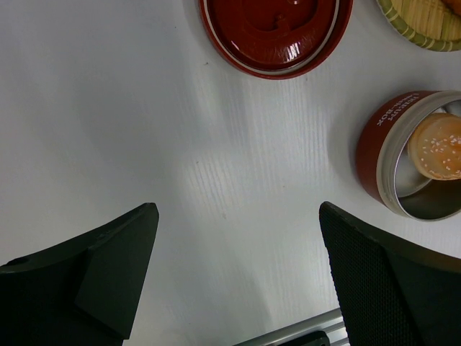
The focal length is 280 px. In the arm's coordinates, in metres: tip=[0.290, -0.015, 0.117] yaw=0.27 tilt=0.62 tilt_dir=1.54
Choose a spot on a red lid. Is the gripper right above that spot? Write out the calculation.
Red lid: pixel (272, 39)
Going straight down, the gripper lands at: (212, 163)
Gap right in the image ≈ 0.048 m
Gap up in the image ≈ 0.100 m
Image right, in the arm's axes = (cos(yaw), sin(yaw)) = (cos(0.27), sin(0.27)) = (0.964, 0.267)
Image up, in the arm's axes = (-sin(yaw), cos(yaw)) = (-0.267, 0.964)
Move = gap right × image right + gap up × image up = 0.048 × (0.964, 0.267) + 0.100 × (-0.267, 0.964) = (0.020, 0.109) m
Target = tip + move = (0.290, -0.015) + (0.020, 0.109) = (0.310, 0.094) m
Distance to move = √(0.020² + 0.109²) = 0.111 m
Lined up (within 0.02 m)? 0.111 ≥ 0.02, so no
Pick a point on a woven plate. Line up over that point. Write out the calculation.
Woven plate: pixel (425, 21)
Going straight down, the gripper lands at: (212, 163)
Gap right in the image ≈ 0.179 m
Gap up in the image ≈ 0.115 m
Image right, in the arm's axes = (cos(yaw), sin(yaw)) = (cos(0.27), sin(0.27)) = (0.964, 0.267)
Image up, in the arm's axes = (-sin(yaw), cos(yaw)) = (-0.267, 0.964)
Move = gap right × image right + gap up × image up = 0.179 × (0.964, 0.267) + 0.115 × (-0.267, 0.964) = (0.142, 0.159) m
Target = tip + move = (0.290, -0.015) + (0.142, 0.159) = (0.432, 0.144) m
Distance to move = √(0.142² + 0.159²) = 0.213 m
Lined up to begin with (within 0.02 m)? 0.213 ≥ 0.02, so no
